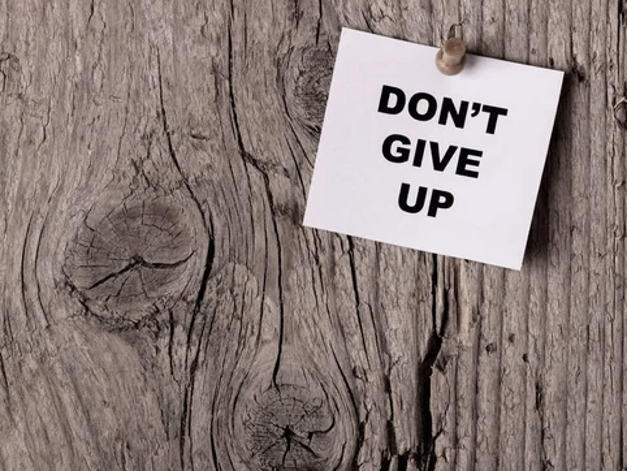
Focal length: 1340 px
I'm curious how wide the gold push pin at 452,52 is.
0.9 centimeters

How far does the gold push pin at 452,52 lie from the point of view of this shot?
46.5 centimeters

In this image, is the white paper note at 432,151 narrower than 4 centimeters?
no

